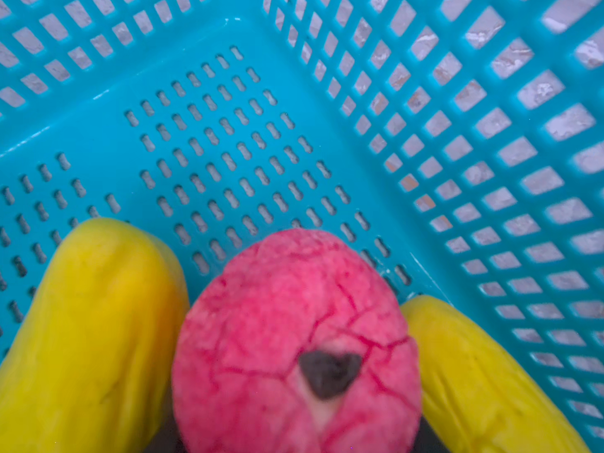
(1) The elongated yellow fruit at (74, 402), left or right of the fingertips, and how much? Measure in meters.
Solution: 0.05 left
